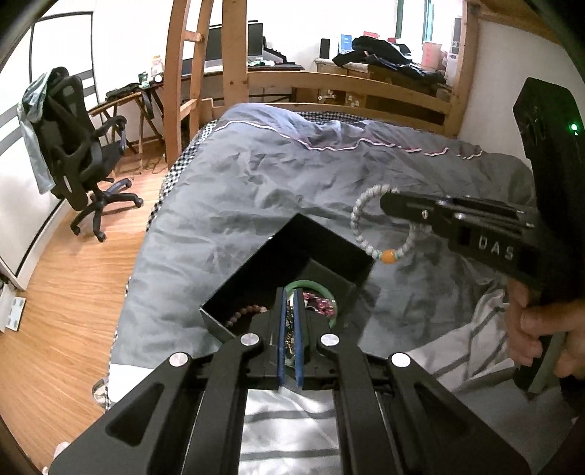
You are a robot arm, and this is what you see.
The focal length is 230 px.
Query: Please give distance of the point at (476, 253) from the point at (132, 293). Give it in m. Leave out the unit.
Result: 0.312
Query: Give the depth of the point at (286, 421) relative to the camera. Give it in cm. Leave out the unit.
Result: 16.4
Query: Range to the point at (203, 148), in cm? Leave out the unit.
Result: 39.3
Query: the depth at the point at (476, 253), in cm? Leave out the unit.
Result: 7.8
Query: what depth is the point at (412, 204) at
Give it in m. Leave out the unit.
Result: 0.128
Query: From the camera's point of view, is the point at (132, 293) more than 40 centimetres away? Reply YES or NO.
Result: NO
